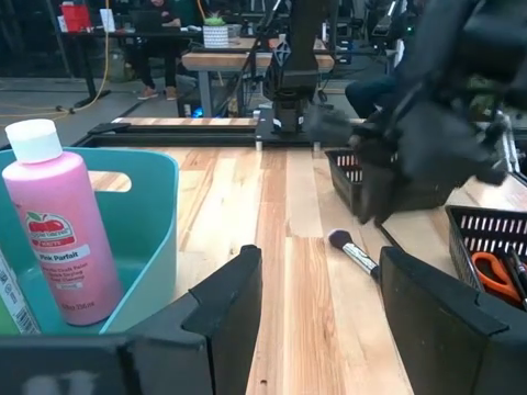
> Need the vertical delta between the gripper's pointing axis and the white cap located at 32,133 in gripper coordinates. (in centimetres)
1.8 up
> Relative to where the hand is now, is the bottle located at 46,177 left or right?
left
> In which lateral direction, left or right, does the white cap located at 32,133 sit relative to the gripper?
left
